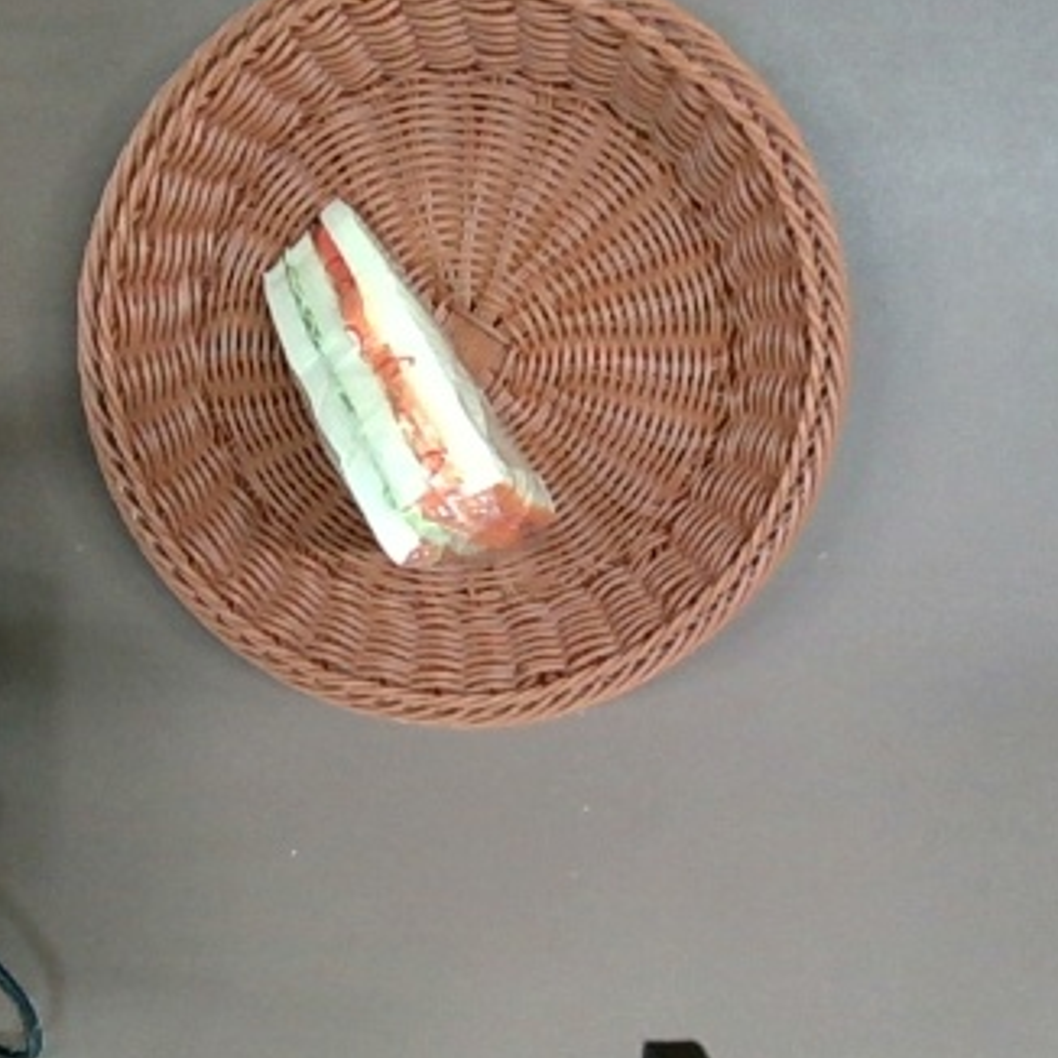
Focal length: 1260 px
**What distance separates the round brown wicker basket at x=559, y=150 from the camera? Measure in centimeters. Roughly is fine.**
50 cm

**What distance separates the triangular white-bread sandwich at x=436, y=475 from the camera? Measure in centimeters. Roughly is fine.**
43 cm

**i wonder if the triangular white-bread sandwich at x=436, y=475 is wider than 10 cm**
nope

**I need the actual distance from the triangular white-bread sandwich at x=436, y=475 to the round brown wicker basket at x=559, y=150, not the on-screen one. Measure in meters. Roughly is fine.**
0.16 m

